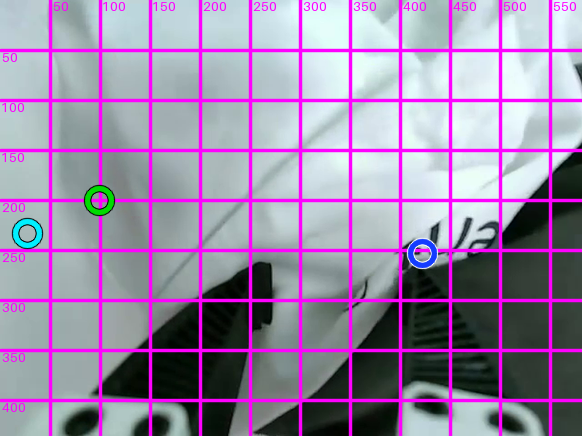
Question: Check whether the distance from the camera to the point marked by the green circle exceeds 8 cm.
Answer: yes

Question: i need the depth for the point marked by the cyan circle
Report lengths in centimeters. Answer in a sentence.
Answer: The distance from the camera to the point marked by the cyan circle is 19.2 cm.

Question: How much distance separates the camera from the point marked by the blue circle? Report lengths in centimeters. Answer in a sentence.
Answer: The point marked by the blue circle has a depth from the camera of 14.0 cm.

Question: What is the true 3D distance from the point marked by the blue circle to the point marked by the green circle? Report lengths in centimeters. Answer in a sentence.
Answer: The straight-line distance between the point marked by the blue circle and the point marked by the green circle is 13.4 cm.

